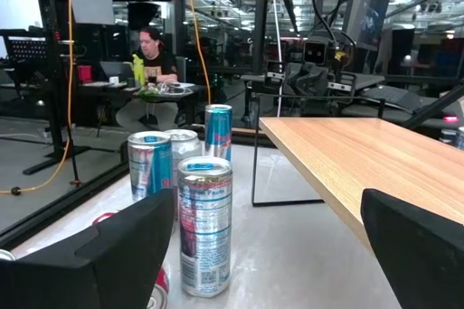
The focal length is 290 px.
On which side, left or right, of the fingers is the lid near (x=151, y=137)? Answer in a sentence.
In this image, the lid near (x=151, y=137) sits on the gripper's left.
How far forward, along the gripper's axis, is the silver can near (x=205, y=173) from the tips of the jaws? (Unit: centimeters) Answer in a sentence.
Along the gripper's pointing direction, the silver can near (x=205, y=173) lies ahead of the fingertips by 14.6 cm.
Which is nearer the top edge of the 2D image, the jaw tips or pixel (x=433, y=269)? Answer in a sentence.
The jaw tips are closer to the top edge than pixel (x=433, y=269).
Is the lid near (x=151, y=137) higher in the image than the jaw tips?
Yes.
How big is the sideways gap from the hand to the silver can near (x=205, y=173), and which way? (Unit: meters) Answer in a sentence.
Lining my fingers up with the silver can near (x=205, y=173) takes a sideways move of 0.041 m to the left.
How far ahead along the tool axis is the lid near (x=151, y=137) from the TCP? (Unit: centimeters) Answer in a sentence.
The axial distance from the jaws to the lid near (x=151, y=137) is 24.6 cm.
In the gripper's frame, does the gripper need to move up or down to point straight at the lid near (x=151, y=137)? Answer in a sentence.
For pointing at the lid near (x=151, y=137), the required vertical shift in the gripper's own frame is down.
